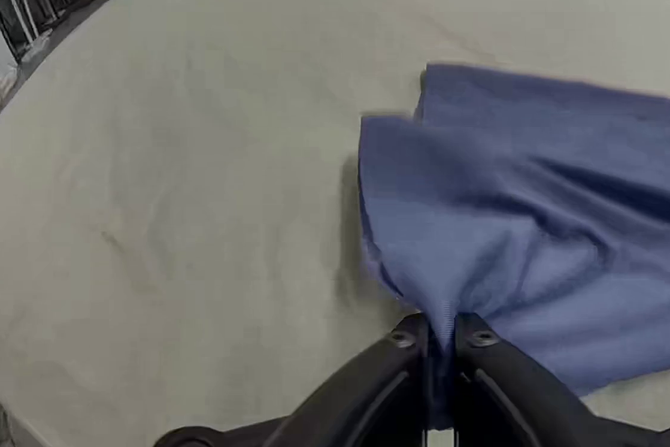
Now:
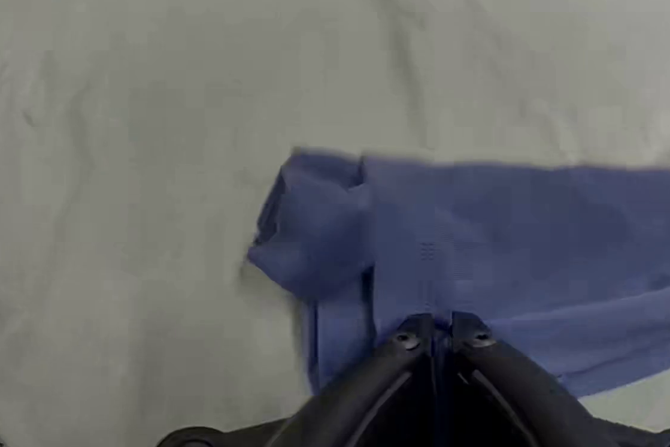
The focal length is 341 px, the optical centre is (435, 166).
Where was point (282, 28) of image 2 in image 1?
[332, 140]
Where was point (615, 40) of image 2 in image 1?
[648, 89]
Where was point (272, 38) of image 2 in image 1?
[323, 152]
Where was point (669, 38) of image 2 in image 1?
out of view
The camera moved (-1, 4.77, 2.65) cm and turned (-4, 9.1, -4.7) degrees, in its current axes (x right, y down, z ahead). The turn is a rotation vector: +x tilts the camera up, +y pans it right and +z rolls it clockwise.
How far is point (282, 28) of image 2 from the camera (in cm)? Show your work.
In image 1: (332, 140)
Lens distortion: too large to triangulate
Depth by eye ≈ 20.0 cm
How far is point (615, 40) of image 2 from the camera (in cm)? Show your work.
In image 1: (648, 89)
Lens distortion: too large to triangulate
Depth by eye ≈ 32.7 cm
